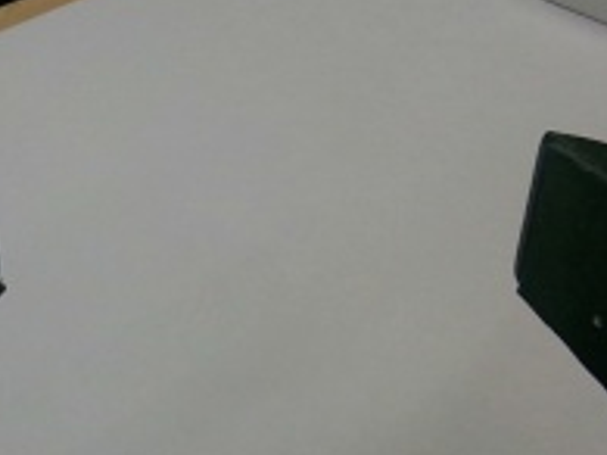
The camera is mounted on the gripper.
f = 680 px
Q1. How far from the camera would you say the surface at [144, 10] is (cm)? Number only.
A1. 47.3

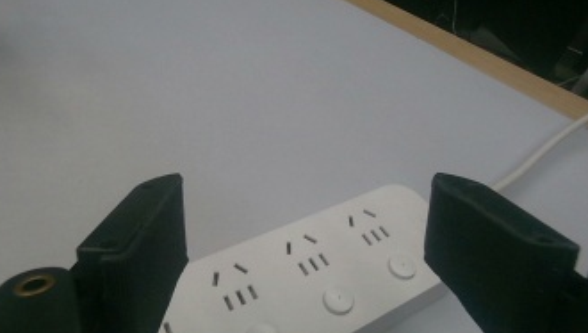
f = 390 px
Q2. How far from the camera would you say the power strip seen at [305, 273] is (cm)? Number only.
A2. 19.7

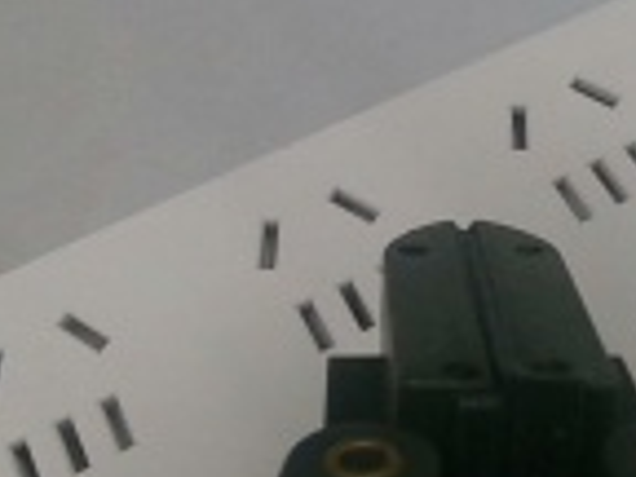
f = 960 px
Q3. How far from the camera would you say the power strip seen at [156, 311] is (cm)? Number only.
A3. 13.5

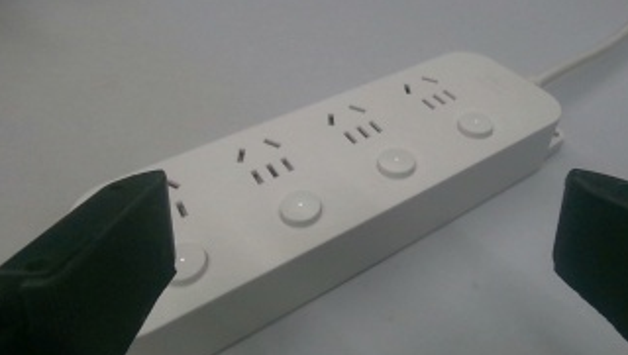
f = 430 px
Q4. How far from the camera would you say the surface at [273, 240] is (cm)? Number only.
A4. 14.1

